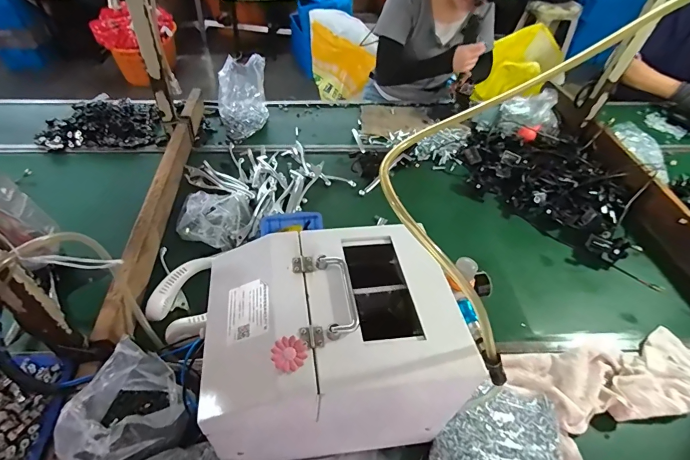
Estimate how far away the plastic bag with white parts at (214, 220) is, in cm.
87.6
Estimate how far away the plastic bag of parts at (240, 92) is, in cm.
112.4
